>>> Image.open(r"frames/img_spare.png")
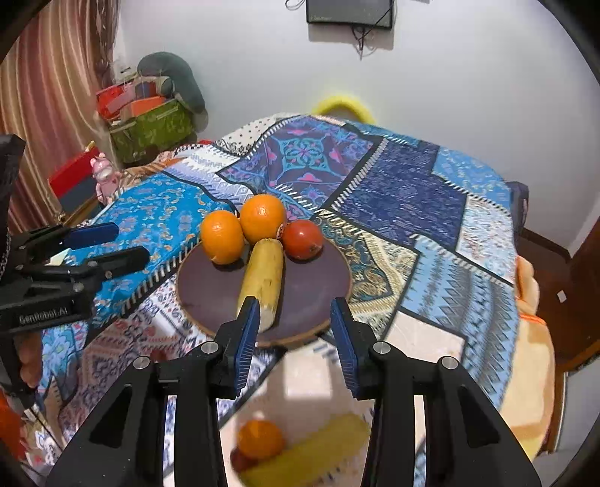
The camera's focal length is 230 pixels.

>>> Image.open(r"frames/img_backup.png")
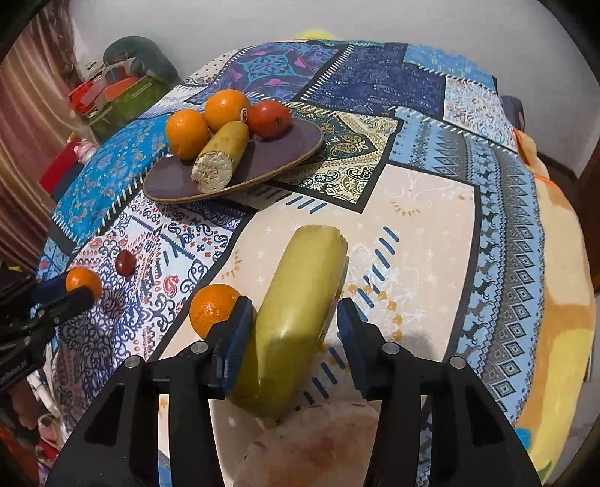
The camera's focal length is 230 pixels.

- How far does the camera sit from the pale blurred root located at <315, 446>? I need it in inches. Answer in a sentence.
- Measured from the camera, the pale blurred root located at <315, 446> is 3.3 inches away.
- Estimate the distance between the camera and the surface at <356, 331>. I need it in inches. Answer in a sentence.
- Seen from the camera, the surface at <356, 331> lies at a depth of 3.4 inches.
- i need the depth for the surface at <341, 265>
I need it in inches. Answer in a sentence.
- The estimated depth of the surface at <341, 265> from the camera is 5.0 inches.
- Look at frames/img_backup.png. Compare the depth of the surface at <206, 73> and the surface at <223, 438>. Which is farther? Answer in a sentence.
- From the camera's viewpoint, the farther of the surface at <206, 73> and the surface at <223, 438> is the surface at <206, 73>.
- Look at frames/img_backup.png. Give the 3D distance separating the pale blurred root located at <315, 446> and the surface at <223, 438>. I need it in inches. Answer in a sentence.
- A straight line from the pale blurred root located at <315, 446> to the surface at <223, 438> would be 2.2 inches long.
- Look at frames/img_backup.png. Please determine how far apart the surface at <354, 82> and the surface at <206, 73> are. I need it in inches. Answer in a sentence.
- Measured in 3D, the distance from the surface at <354, 82> to the surface at <206, 73> is 12.1 inches.
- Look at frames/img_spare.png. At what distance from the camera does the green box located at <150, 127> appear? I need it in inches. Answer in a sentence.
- The depth of the green box located at <150, 127> is 40.5 inches.
